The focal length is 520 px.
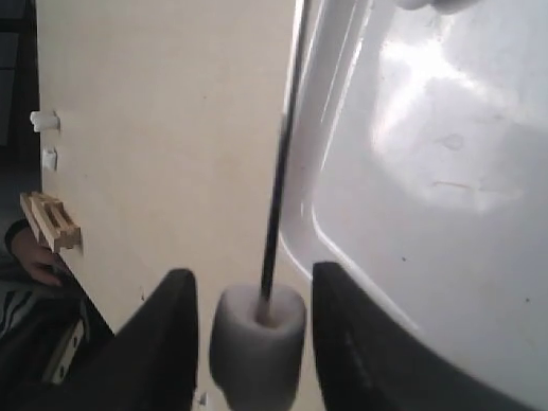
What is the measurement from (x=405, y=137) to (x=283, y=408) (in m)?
0.110

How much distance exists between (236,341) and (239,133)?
18.7cm

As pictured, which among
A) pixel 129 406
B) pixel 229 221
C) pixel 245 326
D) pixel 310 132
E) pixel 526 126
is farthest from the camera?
pixel 229 221

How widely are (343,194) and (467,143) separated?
6.2cm

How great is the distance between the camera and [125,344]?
0.086 m

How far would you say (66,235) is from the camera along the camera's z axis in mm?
583

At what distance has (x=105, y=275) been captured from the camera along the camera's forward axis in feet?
1.716

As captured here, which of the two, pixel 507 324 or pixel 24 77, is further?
pixel 24 77

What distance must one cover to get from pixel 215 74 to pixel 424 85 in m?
0.153

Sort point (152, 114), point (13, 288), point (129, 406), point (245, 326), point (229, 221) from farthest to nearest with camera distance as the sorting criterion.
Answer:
point (13, 288)
point (152, 114)
point (229, 221)
point (245, 326)
point (129, 406)

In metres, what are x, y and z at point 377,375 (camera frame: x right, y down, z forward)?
(0.014, 0.024, 0.076)

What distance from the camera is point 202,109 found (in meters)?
0.318

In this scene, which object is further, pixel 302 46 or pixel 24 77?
pixel 24 77

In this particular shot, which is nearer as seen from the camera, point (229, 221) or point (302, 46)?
point (302, 46)

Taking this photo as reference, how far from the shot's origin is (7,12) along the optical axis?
159.0 centimetres

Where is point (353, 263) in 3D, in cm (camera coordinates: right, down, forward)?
(3.2, 2.3, 21.9)

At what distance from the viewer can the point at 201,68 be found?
1.031 feet

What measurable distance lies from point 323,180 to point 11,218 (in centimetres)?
103.3

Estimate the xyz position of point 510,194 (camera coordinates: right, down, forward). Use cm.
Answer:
(7.0, -0.4, 15.9)

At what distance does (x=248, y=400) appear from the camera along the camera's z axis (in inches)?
4.47

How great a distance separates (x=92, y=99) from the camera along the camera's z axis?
1.657 ft

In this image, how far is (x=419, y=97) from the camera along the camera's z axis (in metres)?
0.182

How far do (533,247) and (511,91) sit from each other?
0.045 metres
